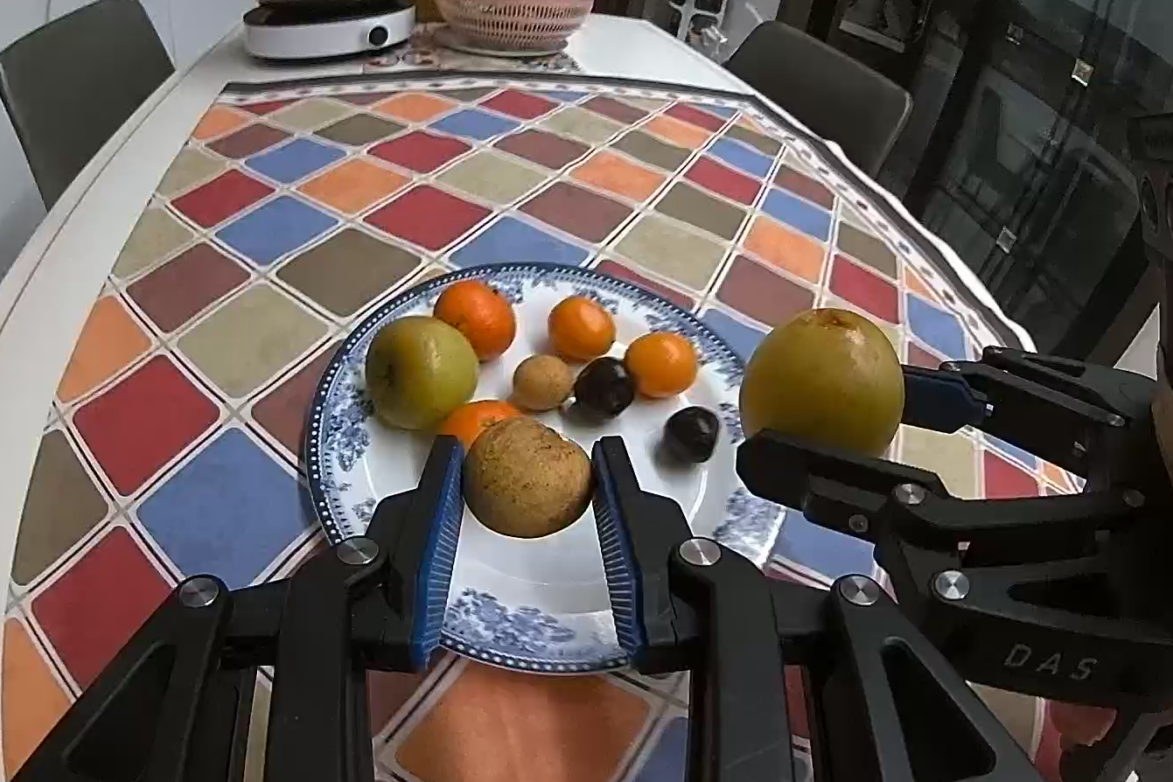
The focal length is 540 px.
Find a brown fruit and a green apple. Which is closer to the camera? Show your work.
Brown fruit: pixel (527, 477), depth ≈ 10.1 cm
Green apple: pixel (421, 372), depth ≈ 20.9 cm
Compare the depths: 10.1 < 20.9
Closer to the camera: brown fruit
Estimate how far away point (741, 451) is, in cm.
12.4
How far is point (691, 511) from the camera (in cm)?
21.3
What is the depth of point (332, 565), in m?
0.073
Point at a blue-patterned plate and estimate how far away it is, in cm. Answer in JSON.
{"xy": [534, 635], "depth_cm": 16.3}
